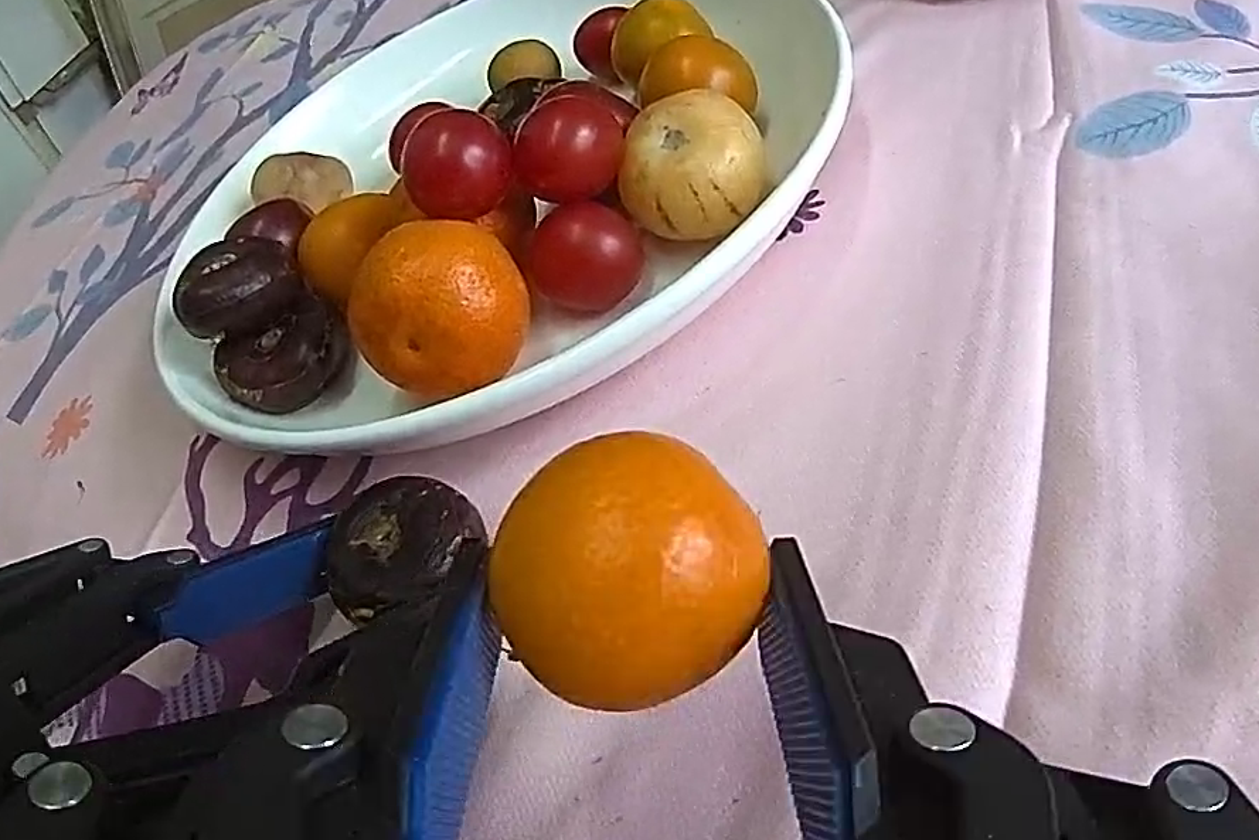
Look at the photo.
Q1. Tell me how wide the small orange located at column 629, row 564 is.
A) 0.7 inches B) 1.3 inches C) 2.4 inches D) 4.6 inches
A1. B) 1.3 inches

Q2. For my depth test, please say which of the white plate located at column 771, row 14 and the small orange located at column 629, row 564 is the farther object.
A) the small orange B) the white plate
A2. B) the white plate

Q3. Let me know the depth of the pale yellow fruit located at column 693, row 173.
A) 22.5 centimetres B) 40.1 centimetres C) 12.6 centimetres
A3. A) 22.5 centimetres

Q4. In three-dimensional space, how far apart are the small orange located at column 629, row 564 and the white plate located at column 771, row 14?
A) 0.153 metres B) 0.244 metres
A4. B) 0.244 metres

